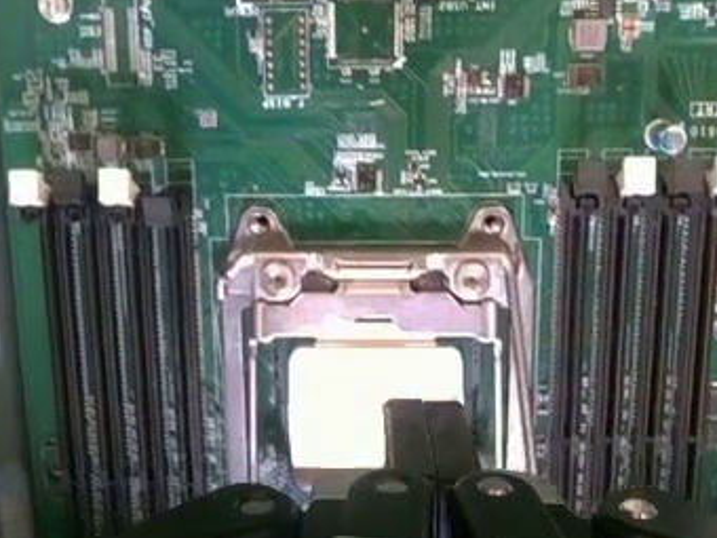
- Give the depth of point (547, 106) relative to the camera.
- roughly 19.0 centimetres
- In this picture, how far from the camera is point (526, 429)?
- roughly 20.9 centimetres
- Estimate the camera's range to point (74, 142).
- roughly 19.6 centimetres
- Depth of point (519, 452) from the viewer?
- roughly 21.1 centimetres
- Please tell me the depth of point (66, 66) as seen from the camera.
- roughly 19.1 centimetres
